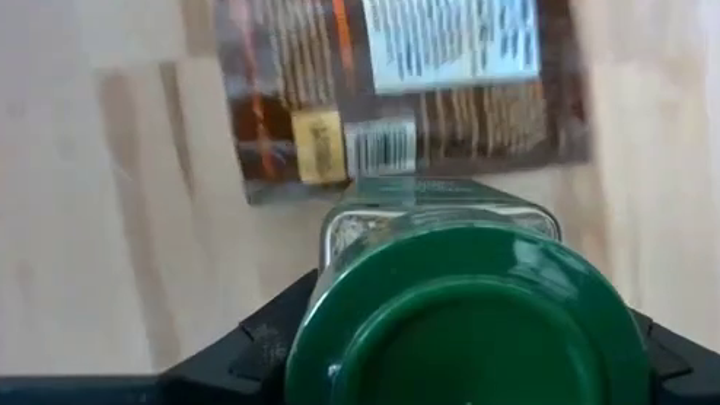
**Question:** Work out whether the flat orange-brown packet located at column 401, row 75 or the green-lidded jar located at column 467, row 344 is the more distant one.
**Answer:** The flat orange-brown packet

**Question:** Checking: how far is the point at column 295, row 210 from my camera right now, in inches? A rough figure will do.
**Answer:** 7 inches

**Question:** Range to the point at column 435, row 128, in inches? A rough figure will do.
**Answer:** 7 inches

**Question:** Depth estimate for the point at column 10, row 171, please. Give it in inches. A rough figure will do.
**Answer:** 7 inches

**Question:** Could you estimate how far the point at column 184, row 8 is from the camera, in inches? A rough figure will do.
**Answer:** 6 inches

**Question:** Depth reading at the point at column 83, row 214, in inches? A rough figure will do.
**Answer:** 7 inches

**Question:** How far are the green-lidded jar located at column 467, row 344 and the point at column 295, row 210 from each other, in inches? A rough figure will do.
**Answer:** 5 inches

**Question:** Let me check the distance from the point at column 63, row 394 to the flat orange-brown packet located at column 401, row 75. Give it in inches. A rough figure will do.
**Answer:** 6 inches

